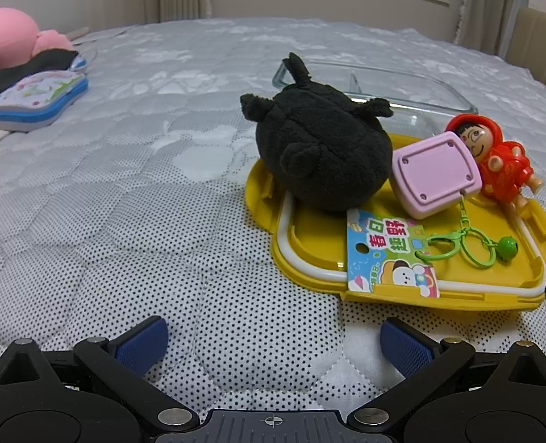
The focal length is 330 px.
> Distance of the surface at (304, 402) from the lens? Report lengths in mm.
It's roughly 126 mm from the lens.
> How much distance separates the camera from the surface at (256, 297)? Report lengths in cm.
The camera is 16.2 cm from the surface at (256, 297).
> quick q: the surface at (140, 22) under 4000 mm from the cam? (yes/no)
yes
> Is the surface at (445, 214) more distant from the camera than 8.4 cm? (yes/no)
yes
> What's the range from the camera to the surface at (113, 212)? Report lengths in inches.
It's about 8.3 in away.
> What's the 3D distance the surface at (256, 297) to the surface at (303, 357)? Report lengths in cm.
They're about 3.9 cm apart.
